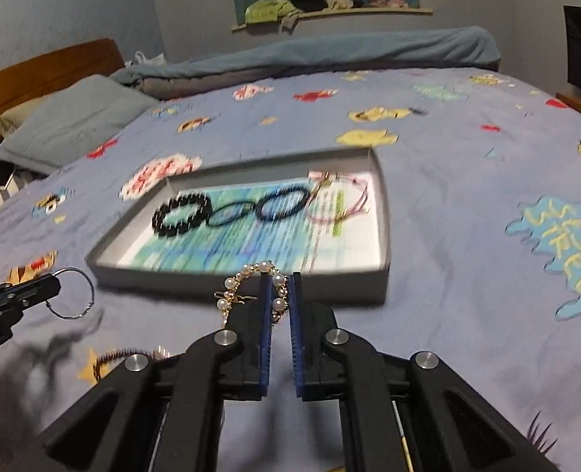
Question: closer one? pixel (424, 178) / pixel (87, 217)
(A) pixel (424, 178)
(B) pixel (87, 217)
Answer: (A) pixel (424, 178)

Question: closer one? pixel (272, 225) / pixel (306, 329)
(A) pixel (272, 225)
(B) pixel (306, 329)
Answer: (B) pixel (306, 329)

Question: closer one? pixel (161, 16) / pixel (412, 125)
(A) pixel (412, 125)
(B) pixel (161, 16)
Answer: (A) pixel (412, 125)

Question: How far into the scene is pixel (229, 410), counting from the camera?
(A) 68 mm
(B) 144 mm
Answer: (B) 144 mm

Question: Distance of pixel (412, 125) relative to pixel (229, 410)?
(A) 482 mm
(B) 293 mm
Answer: (A) 482 mm

